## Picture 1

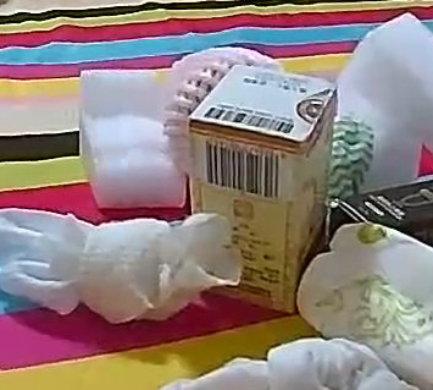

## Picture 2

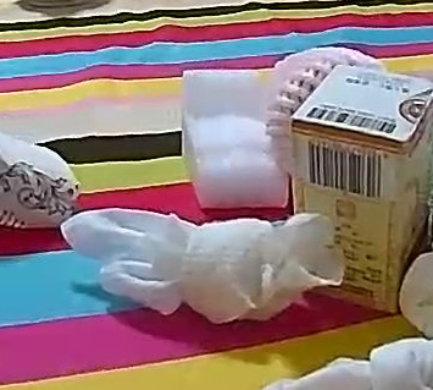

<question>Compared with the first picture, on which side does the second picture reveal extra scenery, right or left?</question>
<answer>left</answer>
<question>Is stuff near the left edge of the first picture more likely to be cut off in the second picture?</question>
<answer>no</answer>
